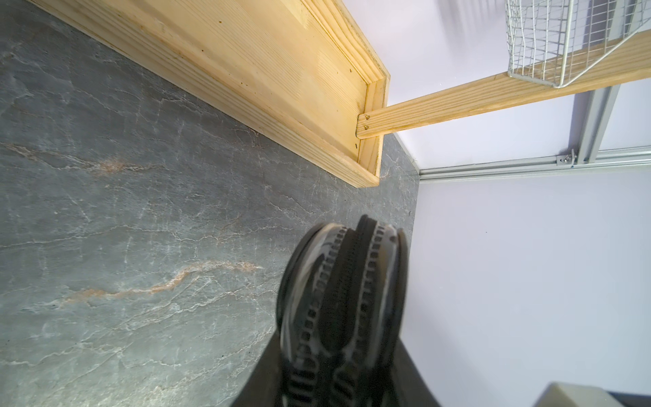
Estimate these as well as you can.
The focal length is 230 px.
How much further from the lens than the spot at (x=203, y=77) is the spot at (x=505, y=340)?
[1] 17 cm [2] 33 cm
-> [2]
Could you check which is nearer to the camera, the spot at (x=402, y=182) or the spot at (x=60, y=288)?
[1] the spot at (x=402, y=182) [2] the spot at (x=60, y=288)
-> [2]
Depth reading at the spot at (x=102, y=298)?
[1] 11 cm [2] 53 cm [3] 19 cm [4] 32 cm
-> [3]
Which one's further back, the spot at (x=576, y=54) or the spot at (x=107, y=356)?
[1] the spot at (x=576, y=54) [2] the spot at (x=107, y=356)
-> [1]
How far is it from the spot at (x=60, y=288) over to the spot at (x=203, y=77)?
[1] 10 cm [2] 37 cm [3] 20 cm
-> [3]
